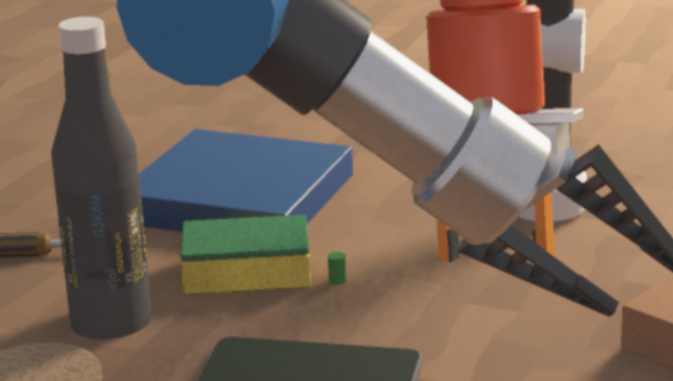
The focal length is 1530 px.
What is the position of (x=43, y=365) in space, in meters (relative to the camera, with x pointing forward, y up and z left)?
(1.086, -0.122, 0.205)

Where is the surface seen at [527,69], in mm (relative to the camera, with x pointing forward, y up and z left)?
(864, 69, -108)

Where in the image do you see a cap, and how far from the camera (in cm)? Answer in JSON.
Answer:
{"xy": [337, 268], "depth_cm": 118.5}

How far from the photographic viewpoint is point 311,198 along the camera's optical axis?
1.296 meters

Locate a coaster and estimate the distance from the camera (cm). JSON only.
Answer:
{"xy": [35, 379], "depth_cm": 106.9}

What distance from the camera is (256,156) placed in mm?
1362

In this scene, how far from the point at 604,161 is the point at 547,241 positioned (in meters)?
0.156

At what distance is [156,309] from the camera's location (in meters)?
1.165

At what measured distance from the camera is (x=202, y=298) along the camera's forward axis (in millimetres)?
1178

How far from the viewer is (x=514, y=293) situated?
116.7cm

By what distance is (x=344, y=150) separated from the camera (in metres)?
1.366

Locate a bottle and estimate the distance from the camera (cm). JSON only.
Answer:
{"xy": [98, 195], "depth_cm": 108.0}

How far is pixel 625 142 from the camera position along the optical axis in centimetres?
144.0

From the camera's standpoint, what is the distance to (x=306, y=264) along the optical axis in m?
1.179

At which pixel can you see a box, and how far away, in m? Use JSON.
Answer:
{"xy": [241, 179], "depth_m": 1.316}
